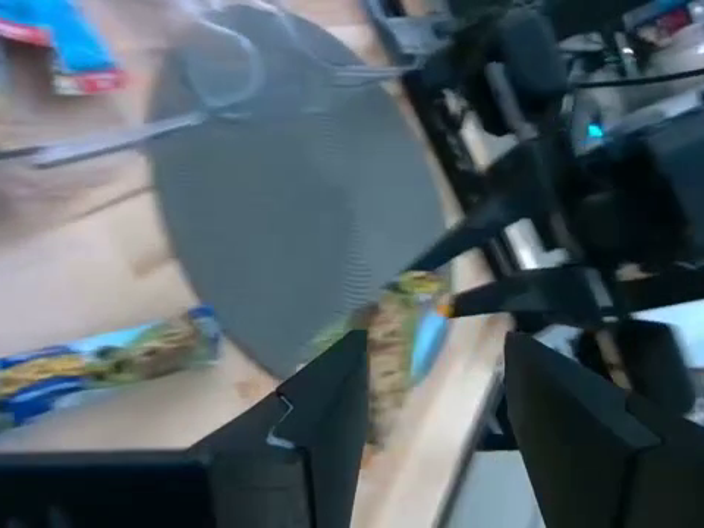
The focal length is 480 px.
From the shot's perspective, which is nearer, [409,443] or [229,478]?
[229,478]

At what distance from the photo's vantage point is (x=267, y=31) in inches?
17.51

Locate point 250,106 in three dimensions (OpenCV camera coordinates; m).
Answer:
(-0.083, -0.129, 0.399)

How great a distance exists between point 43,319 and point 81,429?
0.06m

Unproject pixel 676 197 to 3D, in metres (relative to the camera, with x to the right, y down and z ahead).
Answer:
(0.114, -0.024, 0.157)

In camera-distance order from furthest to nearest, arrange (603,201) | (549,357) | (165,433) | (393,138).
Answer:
(393,138), (165,433), (603,201), (549,357)

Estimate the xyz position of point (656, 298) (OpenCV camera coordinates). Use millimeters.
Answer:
(380, 43, 559)

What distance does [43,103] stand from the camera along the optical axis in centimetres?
27.8

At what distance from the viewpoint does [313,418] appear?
6.6cm

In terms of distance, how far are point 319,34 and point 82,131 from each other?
0.979 feet

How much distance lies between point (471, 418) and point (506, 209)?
1.251ft

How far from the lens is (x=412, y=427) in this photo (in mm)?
441

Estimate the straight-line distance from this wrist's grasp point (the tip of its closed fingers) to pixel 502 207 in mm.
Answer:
117

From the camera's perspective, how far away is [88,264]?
27.3cm

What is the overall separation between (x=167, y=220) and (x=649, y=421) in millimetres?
303

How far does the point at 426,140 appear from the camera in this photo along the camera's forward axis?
2.066 ft

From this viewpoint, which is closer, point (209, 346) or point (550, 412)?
point (550, 412)

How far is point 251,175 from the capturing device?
378 mm

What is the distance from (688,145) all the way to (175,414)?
0.28m

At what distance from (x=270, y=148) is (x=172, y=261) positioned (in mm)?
139

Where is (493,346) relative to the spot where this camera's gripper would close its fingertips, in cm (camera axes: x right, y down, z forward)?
(16.8, 9.0, 50.6)

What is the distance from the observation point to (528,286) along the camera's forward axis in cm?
20.6

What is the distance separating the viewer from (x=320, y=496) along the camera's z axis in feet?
0.21

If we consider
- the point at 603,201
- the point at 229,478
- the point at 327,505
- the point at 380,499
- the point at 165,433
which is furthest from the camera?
the point at 380,499

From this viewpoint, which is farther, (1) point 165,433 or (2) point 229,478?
(1) point 165,433

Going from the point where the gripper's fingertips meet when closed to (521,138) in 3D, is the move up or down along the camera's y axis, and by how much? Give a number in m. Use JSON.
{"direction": "up", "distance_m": 0.079}

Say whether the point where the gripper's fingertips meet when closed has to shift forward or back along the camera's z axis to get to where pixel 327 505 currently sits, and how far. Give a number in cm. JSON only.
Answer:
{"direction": "back", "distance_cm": 4.1}
